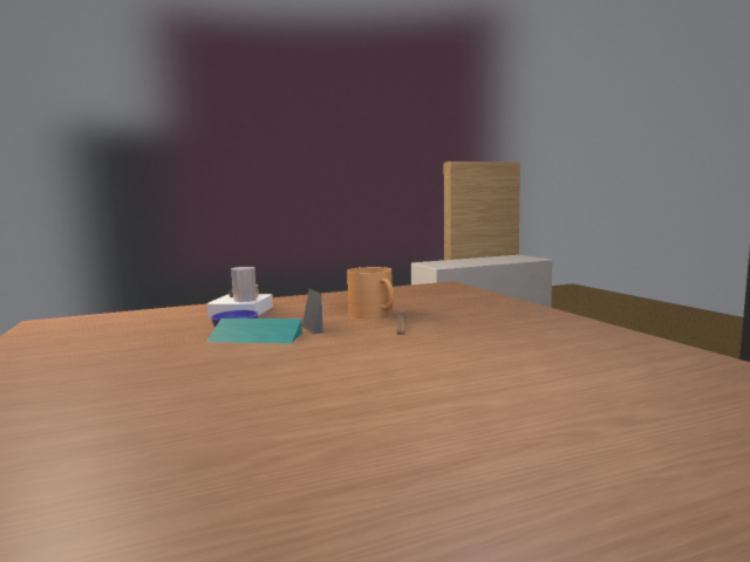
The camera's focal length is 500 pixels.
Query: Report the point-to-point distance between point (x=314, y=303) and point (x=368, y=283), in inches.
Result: 5
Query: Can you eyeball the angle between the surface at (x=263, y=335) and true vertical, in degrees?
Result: 67
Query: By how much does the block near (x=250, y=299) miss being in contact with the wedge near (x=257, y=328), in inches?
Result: 5
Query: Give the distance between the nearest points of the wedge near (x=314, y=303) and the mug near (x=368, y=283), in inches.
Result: 4
